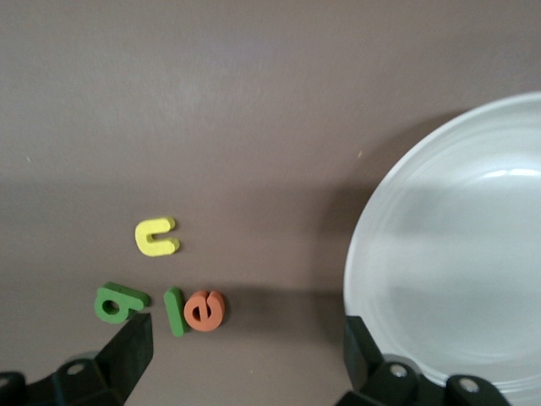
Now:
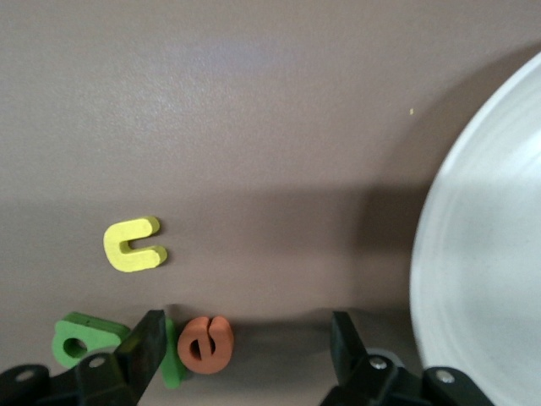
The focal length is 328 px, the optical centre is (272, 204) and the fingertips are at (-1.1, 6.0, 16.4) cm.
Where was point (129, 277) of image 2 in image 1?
[151, 259]
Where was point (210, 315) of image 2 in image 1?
[208, 288]
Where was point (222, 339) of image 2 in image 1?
[216, 307]
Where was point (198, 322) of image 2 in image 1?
[199, 294]
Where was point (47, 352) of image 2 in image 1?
[91, 309]
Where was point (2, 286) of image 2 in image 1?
[59, 260]
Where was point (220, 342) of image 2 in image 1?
[214, 309]
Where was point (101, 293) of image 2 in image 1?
[130, 269]
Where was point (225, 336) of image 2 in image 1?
[218, 305]
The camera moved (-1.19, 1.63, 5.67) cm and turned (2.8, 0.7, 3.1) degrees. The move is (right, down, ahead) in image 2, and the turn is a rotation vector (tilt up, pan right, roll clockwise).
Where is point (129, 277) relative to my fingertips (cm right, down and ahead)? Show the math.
Match in image 1: (151, 259)
Lens distortion: small
Without the rotation = (151, 259) rotated by (-2.8, -0.7, -3.1) degrees = (149, 283)
Parallax in x = 149 − 129 = 20 px
Pixels from centre = 149 − 272 = -123 px
Depth = (focal length × move right − pixels from centre × move ahead) ÷ parallax = (328 × (-1.19) − (-123) × 5.67) ÷ 20 = (-390.32 − (-697.41)) ÷ 20 = 307.09 ÷ 20 = 15.4 cm
Right of the camera = (x − centre x) × depth ÷ focal length = (129 − 272) × 15.4 ÷ 328 = -6.7 cm
Down from the camera = (y − centre y) × depth ÷ focal length = (277 − 204) × 15.4 ÷ 328 = 3.4 cm
Offset = (right, down, depth) − fingertips = (-6.7, 3.4, 15.4) − (-1.1, 6.0, 16.4) = (-5.6, -2.6, -1.0) cm
Would the fingertips close on that exact spot? no
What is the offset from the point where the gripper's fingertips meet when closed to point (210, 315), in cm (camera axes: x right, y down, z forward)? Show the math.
Match in image 1: (208, 288)
Lens distortion: small
Without the rotation = (208, 288) rotated by (-2.8, -0.7, -3.1) degrees = (208, 309)
Parallax in y = 309 − 315 = -6 px, too small to triangulate
Depth ≈ 15.6 cm
Right of the camera = (x − centre x) × depth ÷ focal length = (210 − 272) × 15.6 ÷ 328 = -2.9 cm
Down from the camera = (y − centre y) × depth ÷ focal length = (315 − 204) × 15.6 ÷ 328 = 5.3 cm
Offset = (right, down, depth) − fingertips = (-2.9, 5.3, 15.6) − (-1.1, 6.0, 16.4) = (-1.8, -0.7, -0.8) cm
Would the fingertips close on that exact spot? yes
